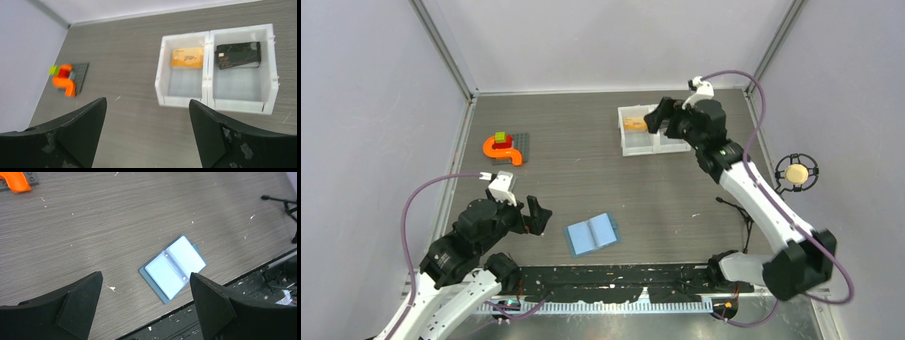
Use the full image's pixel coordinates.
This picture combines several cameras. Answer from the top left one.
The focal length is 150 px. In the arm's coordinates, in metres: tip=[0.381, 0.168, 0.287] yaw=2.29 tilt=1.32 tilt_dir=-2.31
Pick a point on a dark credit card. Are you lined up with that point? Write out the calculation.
Dark credit card: pixel (239, 55)
Spot straight below the gripper: (192, 132)
Offset right in the image ≈ 0.135 m
Offset up in the image ≈ 0.166 m
Image right, in the arm's axes = (cos(yaw), sin(yaw)) = (cos(2.29), sin(2.29)) = (-0.659, 0.752)
Image up, in the arm's axes = (-sin(yaw), cos(yaw)) = (-0.752, -0.659)
Move = offset right × image right + offset up × image up = 0.135 × (-0.659, 0.752) + 0.166 × (-0.752, -0.659) = (-0.214, -0.008) m
Target = tip + move = (0.381, 0.168) + (-0.214, -0.008) = (0.167, 0.160) m
Distance to move = √((-0.214)² + (-0.008)²) = 0.214 m
Lined up (within 0.02 m)? 0.214 ≥ 0.02, so no
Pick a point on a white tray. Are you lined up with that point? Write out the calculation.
White tray: pixel (182, 101)
Spot straight below the gripper: (192, 132)
Offset right in the image ≈ -0.011 m
Offset up in the image ≈ 0.068 m
Image right, in the arm's axes = (cos(yaw), sin(yaw)) = (cos(2.29), sin(2.29)) = (-0.659, 0.752)
Image up, in the arm's axes = (-sin(yaw), cos(yaw)) = (-0.752, -0.659)
Move = offset right × image right + offset up × image up = -0.011 × (-0.659, 0.752) + 0.068 × (-0.752, -0.659) = (-0.044, -0.053) m
Target = tip + move = (0.381, 0.168) + (-0.044, -0.053) = (0.337, 0.115) m
Distance to move = √((-0.044)² + (-0.053)²) = 0.069 m
Lined up (within 0.02 m)? 0.069 ≥ 0.02, so no
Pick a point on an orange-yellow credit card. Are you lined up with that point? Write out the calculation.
Orange-yellow credit card: pixel (187, 58)
Spot straight below the gripper: (192, 132)
Offset right in the image ≈ 0.015 m, after correcting for the viewing angle (in raw pixels, the point is left of the landing spot)
Offset up in the image ≈ 0.189 m
Image right, in the arm's axes = (cos(yaw), sin(yaw)) = (cos(2.29), sin(2.29)) = (-0.659, 0.752)
Image up, in the arm's axes = (-sin(yaw), cos(yaw)) = (-0.752, -0.659)
Move = offset right × image right + offset up × image up = 0.015 × (-0.659, 0.752) + 0.189 × (-0.752, -0.659) = (-0.152, -0.113) m
Target = tip + move = (0.381, 0.168) + (-0.152, -0.113) = (0.229, 0.055) m
Distance to move = √((-0.152)² + (-0.113)²) = 0.189 m
Lined up (within 0.02 m)? 0.189 ≥ 0.02, so no
